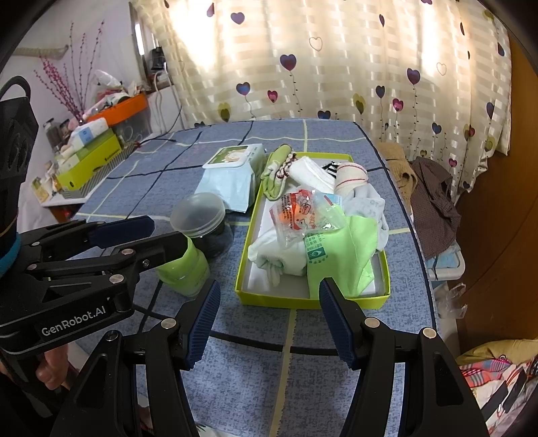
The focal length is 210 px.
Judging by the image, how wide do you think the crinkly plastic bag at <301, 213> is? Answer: around 50 mm
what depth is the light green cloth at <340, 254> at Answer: around 202 mm
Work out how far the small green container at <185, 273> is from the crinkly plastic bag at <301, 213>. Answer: around 135 mm
